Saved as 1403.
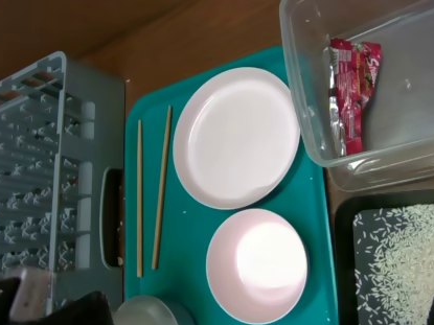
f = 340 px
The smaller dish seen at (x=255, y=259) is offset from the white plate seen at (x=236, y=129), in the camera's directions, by 0.027 m to the right, 0.161 m down and 0.051 m back.
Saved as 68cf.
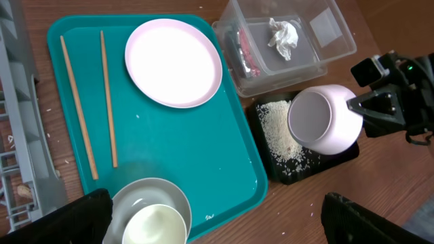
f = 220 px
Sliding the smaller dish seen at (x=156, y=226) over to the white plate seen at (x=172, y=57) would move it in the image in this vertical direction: up.
